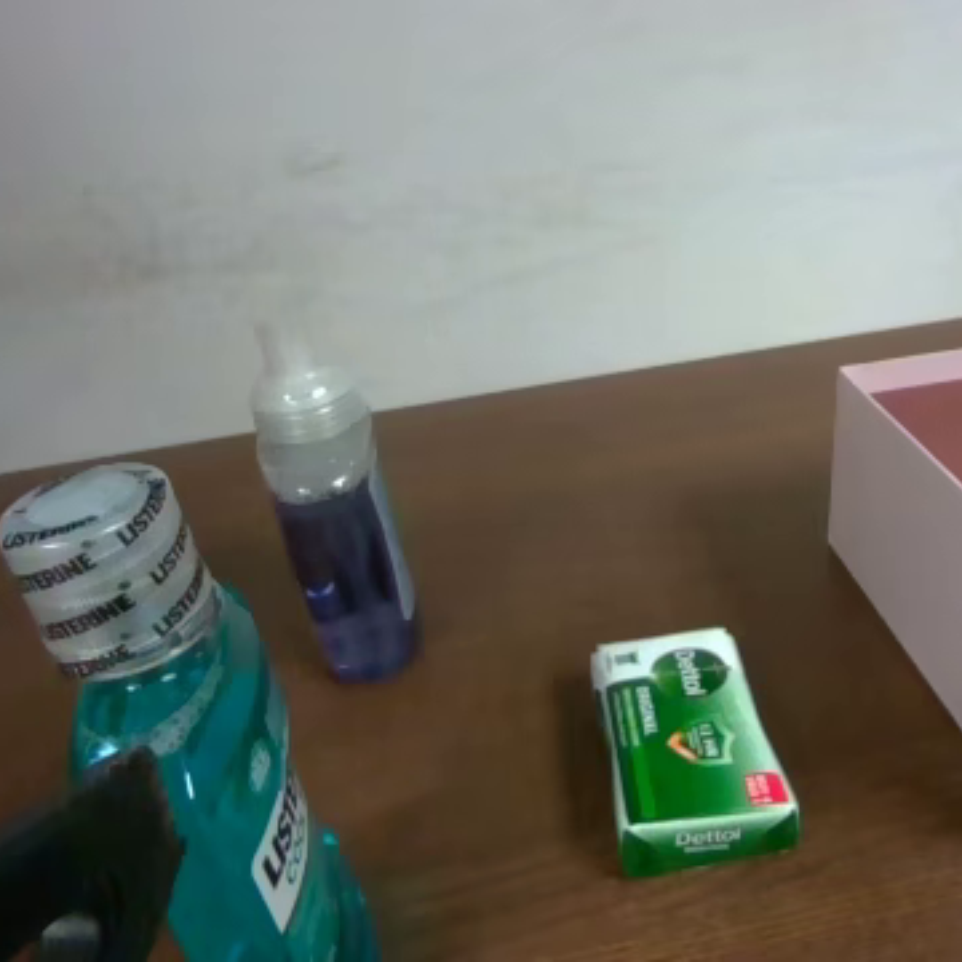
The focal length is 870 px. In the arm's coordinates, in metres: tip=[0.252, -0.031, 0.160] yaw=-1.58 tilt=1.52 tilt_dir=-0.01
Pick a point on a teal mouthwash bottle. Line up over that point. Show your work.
Teal mouthwash bottle: pixel (148, 629)
Spot straight below the gripper: below the picture
Error right in the picture ≈ -0.087 m
Error up in the picture ≈ 0.062 m
Picture right, in the arm's axes = (cos(yaw), sin(yaw)) = (cos(-1.58), sin(-1.58)) = (-0.009, -1.000)
Picture up, in the arm's axes = (-sin(yaw), cos(yaw)) = (1.000, -0.009)
Move = error right × picture right + error up × picture up = -0.087 × (-0.009, -1.000) + 0.062 × (1.000, -0.009) = (0.063, 0.086) m
Target = tip + move = (0.252, -0.031) + (0.063, 0.086) = (0.315, 0.055) m
Length of the move = √(0.063² + 0.086²) = 0.107 m
Already lined up (within 0.02 m)? 0.107 ≥ 0.02, so no
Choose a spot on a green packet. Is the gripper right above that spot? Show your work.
Green packet: pixel (706, 805)
Spot straight below the gripper: below the picture
Error right in the picture ≈ 0.022 m
Error up in the picture ≈ 0.118 m
Picture right, in the arm's axes = (cos(yaw), sin(yaw)) = (cos(-1.58), sin(-1.58)) = (-0.009, -1.000)
Picture up, in the arm's axes = (-sin(yaw), cos(yaw)) = (1.000, -0.009)
Move = error right × picture right + error up × picture up = 0.022 × (-0.009, -1.000) + 0.118 × (1.000, -0.009) = (0.118, -0.023) m
Target = tip + move = (0.252, -0.031) + (0.118, -0.023) = (0.370, -0.054) m
Length of the move = √(0.118² + (-0.023)²) = 0.120 m
Lined up (within 0.02 m)? 0.120 ≥ 0.02, so no
